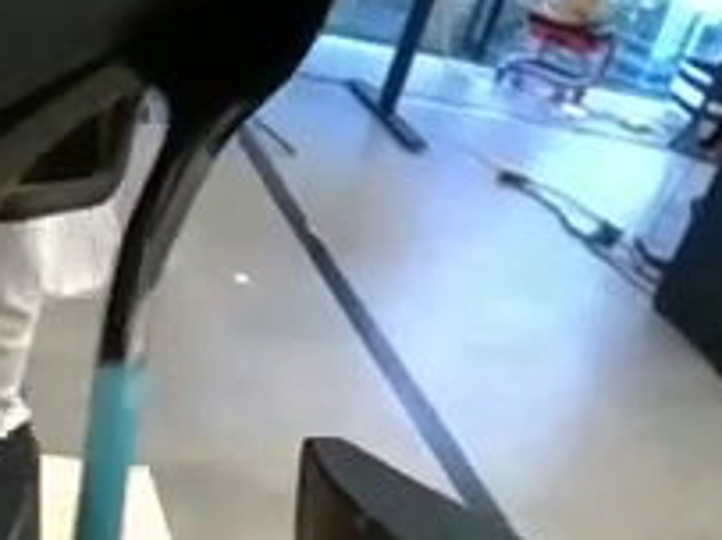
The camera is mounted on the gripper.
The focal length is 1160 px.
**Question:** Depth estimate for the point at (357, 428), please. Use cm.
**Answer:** The camera is 243.8 centimetres from the point at (357, 428).

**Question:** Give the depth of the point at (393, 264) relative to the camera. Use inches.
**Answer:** 131.3 inches from the camera.

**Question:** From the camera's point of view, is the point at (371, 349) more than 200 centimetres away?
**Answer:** Yes

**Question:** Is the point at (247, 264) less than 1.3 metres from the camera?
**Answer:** No

